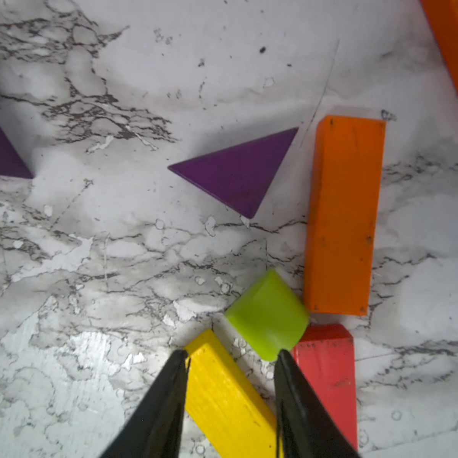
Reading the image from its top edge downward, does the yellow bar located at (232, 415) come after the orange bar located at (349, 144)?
Yes
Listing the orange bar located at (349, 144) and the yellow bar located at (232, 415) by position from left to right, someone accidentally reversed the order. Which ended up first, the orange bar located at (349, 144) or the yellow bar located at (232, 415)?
The orange bar
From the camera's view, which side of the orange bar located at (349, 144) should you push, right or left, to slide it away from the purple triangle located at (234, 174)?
Left
